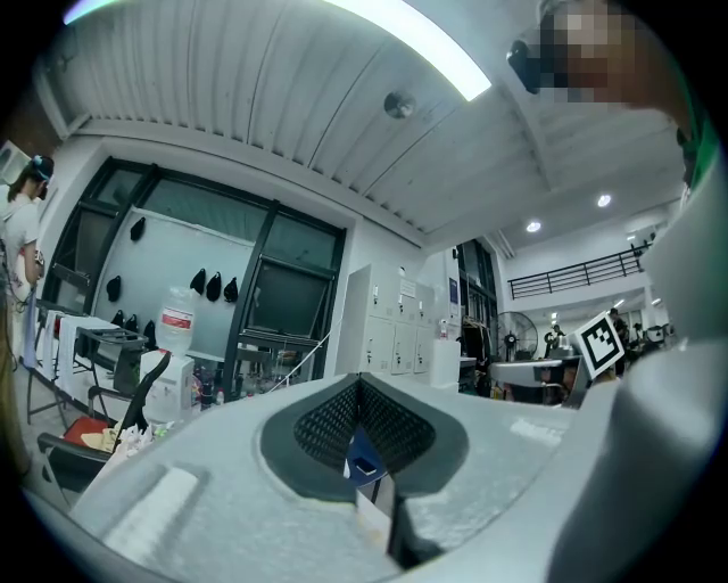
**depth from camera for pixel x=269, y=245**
Approximately 71.5 inches.

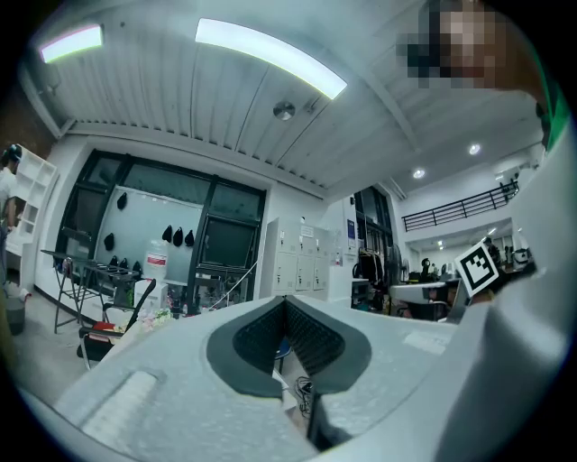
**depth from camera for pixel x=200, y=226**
Approximately 71.7 inches.

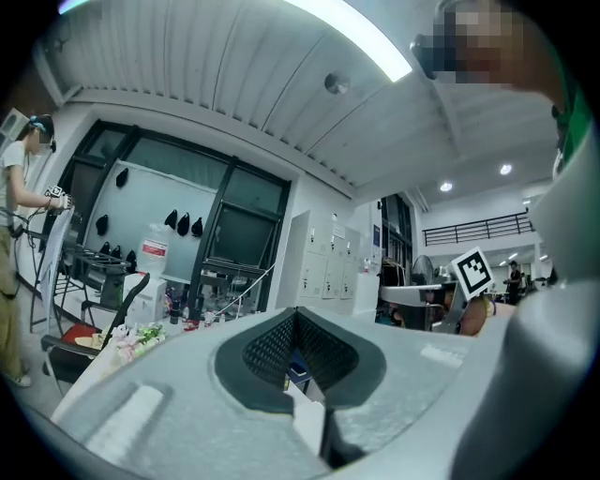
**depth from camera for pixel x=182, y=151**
Approximately 59.9 inches.

